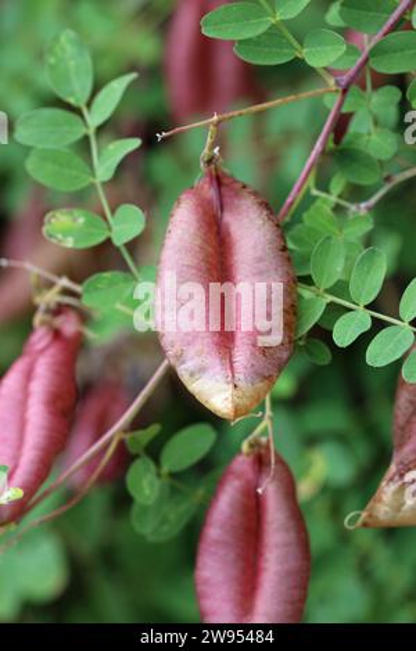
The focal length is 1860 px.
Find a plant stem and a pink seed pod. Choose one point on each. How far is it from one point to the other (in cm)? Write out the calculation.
Plant stem: at (246, 111), depth ≈ 40.1 cm
Pink seed pod: at (212, 261), depth ≈ 40.5 cm
Offset across the image ≈ 3.3 cm
Depth offset = 40.5 − 40.1 = 0.4 cm
Distance = √(offset across the image² + depth offset²) = √(3.3² + 0.4²) = 3.3 cm
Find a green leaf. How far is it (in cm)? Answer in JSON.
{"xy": [70, 68], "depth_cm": 50.2}
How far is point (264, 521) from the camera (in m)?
0.444
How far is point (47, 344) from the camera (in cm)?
47.1
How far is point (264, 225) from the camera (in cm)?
40.6
